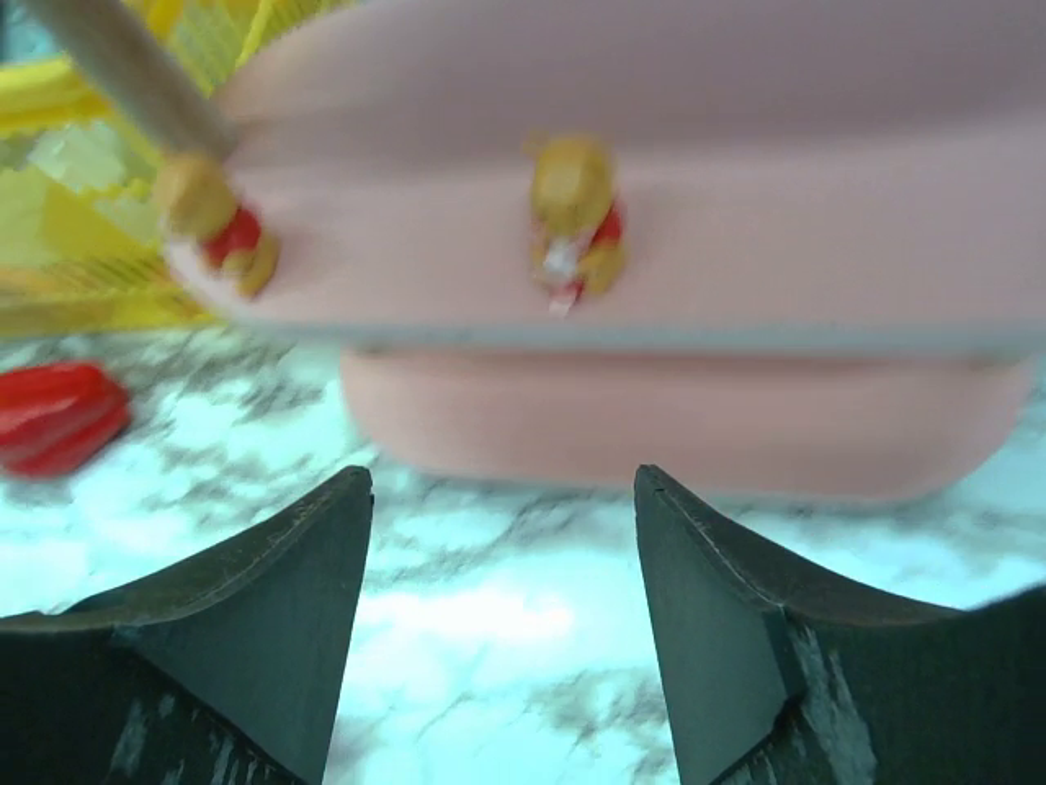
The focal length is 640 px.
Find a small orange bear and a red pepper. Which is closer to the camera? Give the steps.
Small orange bear: at (201, 211), depth ≈ 20.6 cm
Red pepper: at (62, 409), depth ≈ 43.1 cm
Comparison: 20.6 < 43.1
Answer: small orange bear
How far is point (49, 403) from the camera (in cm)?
43.0
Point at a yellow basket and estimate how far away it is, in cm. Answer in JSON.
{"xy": [82, 265], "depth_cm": 40.9}
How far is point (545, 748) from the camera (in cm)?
32.9
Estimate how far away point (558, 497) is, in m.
0.382
